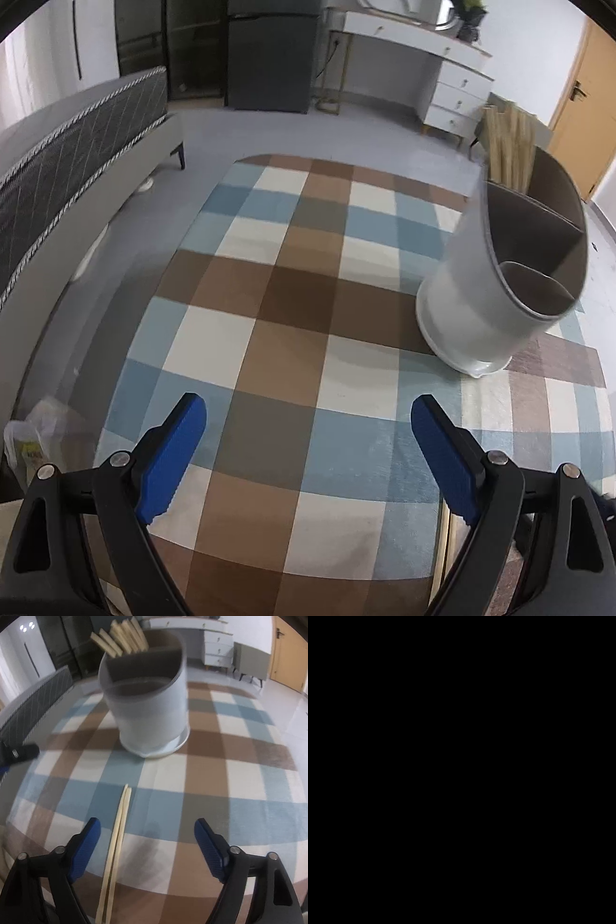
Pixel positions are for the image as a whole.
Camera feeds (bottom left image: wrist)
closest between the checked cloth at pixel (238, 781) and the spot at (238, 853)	the spot at (238, 853)
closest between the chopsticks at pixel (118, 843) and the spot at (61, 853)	the spot at (61, 853)
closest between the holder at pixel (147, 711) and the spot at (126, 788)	the holder at pixel (147, 711)
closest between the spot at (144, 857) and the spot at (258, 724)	the spot at (144, 857)
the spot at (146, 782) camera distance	7.8 in
